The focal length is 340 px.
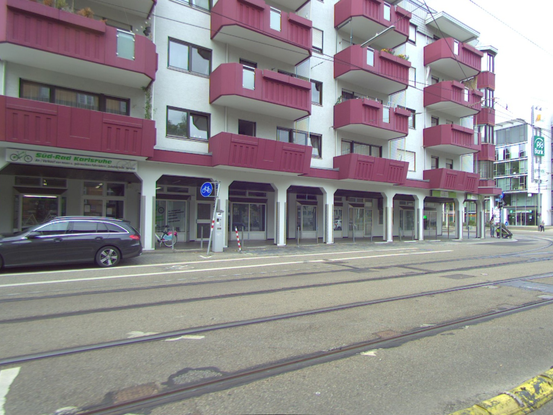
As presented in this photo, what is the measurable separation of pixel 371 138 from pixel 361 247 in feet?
24.0

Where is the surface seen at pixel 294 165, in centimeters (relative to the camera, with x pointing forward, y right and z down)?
(1600, 87, -191)

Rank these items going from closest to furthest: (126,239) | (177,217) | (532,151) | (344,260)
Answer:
1. (126,239)
2. (344,260)
3. (177,217)
4. (532,151)

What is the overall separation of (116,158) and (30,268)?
486 cm

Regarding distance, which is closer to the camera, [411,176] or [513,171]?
[411,176]

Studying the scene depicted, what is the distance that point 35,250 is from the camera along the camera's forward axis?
932 centimetres

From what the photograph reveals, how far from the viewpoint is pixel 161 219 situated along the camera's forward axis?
17585 mm

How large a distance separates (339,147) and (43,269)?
15355 mm

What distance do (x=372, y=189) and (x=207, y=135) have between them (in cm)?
1102

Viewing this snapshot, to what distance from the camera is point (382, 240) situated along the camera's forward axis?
814 inches

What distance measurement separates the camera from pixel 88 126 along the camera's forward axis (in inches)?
447

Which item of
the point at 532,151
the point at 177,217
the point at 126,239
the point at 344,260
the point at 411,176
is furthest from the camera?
the point at 532,151

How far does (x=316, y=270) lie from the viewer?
9256 millimetres

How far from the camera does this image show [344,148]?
20.0 meters

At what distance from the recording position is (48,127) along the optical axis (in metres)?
10.8

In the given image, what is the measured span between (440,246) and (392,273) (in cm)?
1036

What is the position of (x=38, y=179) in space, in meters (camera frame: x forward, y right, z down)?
(14.98, -10.43, -1.17)

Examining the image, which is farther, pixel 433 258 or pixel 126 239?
pixel 433 258

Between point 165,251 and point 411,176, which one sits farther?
point 411,176

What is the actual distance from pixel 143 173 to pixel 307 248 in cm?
771

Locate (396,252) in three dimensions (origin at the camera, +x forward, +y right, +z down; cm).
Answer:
(1411, 499, 179)

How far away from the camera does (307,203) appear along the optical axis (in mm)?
22675

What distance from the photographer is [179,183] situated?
18.3 meters
